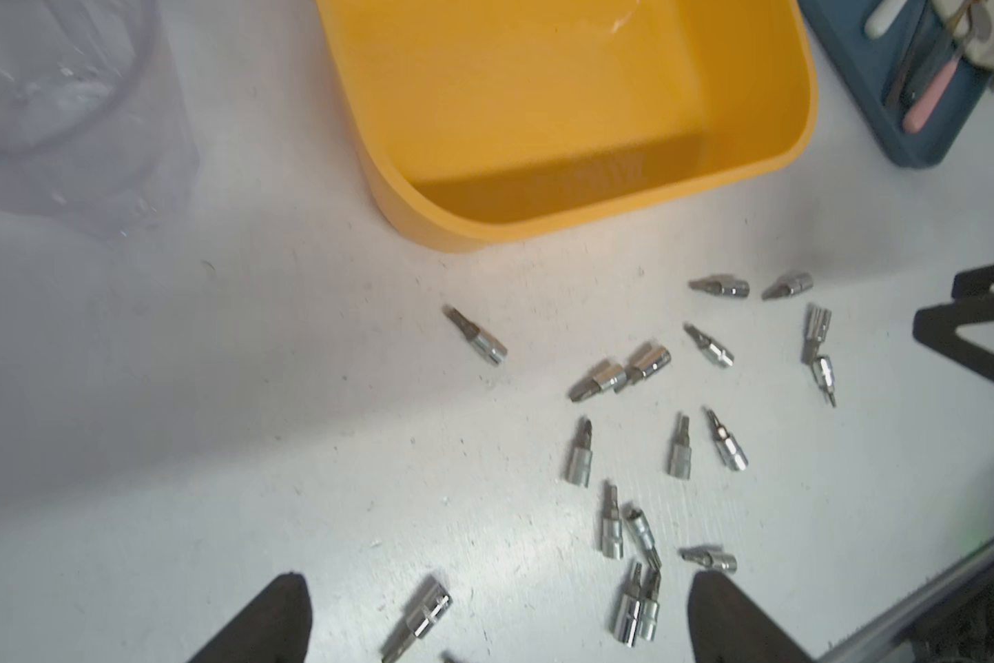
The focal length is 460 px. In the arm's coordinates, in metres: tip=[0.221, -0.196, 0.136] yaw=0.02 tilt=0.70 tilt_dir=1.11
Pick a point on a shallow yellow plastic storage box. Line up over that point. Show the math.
Shallow yellow plastic storage box: at (568, 43)
Spot straight below the gripper: (361, 463)
Offset right in the picture ~ 0.121 m
Offset up in the picture ~ 0.226 m
Picture right, in the arm's axes = (cos(yaw), sin(yaw)) = (cos(0.02), sin(0.02)) = (1.000, 0.020)
Picture up, in the arm's axes = (-sin(yaw), cos(yaw)) = (-0.020, 1.000)
Move = offset right * picture right + offset up * picture up = 0.121 * (1.000, 0.020) + 0.226 * (-0.020, 1.000) = (0.116, 0.228) m
Goal = tip + move = (0.221, -0.196) + (0.116, 0.228) = (0.337, 0.032) m
Distance to move = sqrt(0.116**2 + 0.228**2) = 0.256 m
Lined up to begin with (within 0.02 m)? 0.256 >= 0.02, so no
